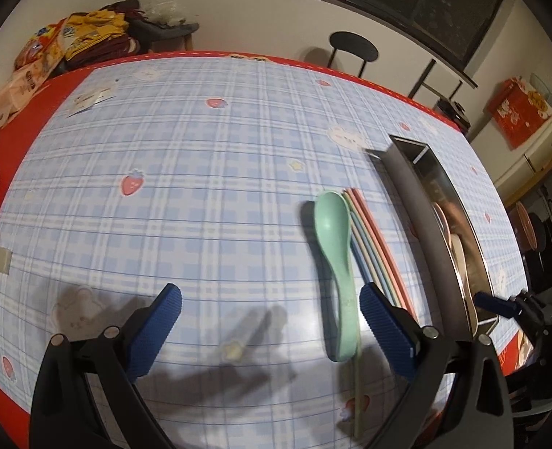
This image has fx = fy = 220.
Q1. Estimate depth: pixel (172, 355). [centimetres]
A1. 13.0 centimetres

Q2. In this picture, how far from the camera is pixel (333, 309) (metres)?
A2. 0.175 metres

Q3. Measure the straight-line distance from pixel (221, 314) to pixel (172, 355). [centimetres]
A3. 5.1 centimetres

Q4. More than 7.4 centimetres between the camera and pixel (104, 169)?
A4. yes

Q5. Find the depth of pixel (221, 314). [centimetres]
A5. 15.4 centimetres

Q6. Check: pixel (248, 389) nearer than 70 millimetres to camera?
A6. no

